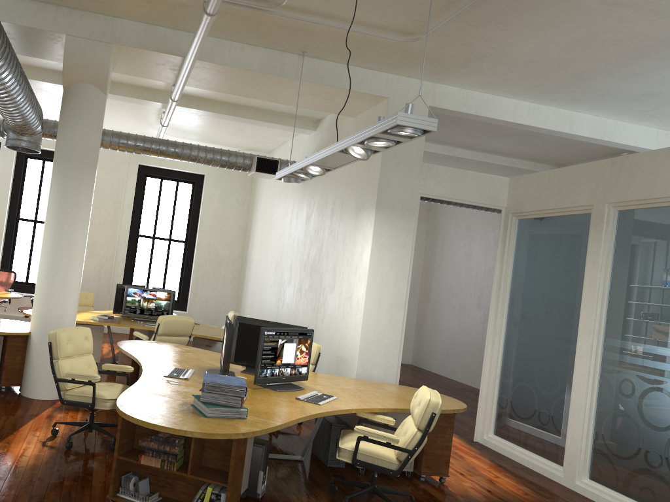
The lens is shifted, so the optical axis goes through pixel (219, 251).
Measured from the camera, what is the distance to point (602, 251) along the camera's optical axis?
234 inches

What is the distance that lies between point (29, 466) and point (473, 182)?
6078mm

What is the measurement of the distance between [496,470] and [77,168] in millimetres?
5731

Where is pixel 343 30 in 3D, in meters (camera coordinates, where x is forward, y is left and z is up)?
(6.15, -1.32, 2.34)

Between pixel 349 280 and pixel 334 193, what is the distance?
158 centimetres

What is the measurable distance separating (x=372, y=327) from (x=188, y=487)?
12.4ft

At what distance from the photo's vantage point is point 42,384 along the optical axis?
6.68 m

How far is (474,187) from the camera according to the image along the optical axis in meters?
7.39

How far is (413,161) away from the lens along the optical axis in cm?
724

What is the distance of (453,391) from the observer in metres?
11.2

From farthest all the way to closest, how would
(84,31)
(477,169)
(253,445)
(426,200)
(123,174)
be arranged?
(123,174), (477,169), (426,200), (84,31), (253,445)

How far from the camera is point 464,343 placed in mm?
12681

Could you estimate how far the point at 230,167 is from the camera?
9748 mm

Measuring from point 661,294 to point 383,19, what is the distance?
3654mm

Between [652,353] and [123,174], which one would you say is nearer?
[652,353]

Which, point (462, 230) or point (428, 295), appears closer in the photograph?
point (462, 230)

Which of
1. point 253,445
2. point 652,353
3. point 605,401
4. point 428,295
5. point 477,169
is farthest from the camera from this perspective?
point 428,295

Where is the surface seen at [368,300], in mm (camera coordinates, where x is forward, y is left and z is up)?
(7121, -1836, -606)

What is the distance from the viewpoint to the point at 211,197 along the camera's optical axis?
13.8 meters

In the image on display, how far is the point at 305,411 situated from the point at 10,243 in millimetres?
10250

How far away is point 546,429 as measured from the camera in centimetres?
642

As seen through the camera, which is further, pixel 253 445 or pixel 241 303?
pixel 241 303

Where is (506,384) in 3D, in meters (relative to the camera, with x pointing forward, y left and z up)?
(7.14, -3.54, -1.65)
